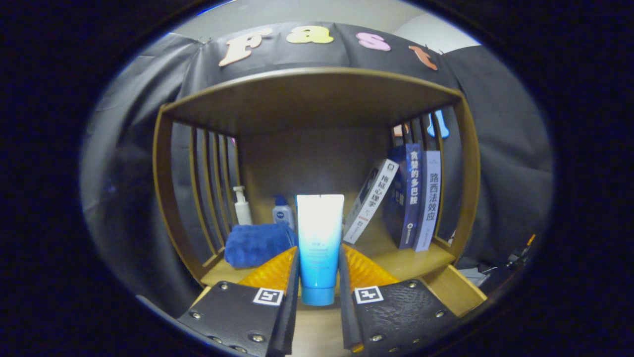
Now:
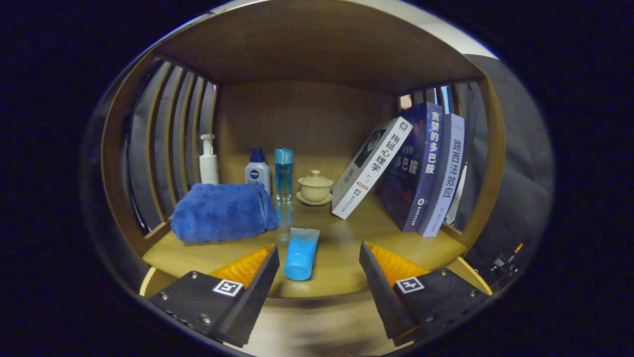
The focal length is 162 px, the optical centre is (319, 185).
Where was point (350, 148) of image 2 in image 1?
[357, 182]
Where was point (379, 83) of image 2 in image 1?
[371, 121]
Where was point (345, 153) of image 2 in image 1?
[353, 188]
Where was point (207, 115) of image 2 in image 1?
[234, 168]
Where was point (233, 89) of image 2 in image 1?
[249, 140]
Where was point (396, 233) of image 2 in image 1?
[394, 250]
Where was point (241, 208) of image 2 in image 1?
[276, 242]
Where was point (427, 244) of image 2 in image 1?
[421, 257]
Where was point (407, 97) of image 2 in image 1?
[399, 127]
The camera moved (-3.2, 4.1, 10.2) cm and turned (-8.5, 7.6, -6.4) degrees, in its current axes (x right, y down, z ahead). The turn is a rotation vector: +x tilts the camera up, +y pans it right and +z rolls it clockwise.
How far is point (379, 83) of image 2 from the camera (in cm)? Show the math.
In image 1: (371, 121)
Lens distortion: too large to triangulate
Depth ≈ 34.2 cm
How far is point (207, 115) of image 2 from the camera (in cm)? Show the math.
In image 1: (234, 168)
Lens distortion: too large to triangulate
Depth ≈ 31.0 cm
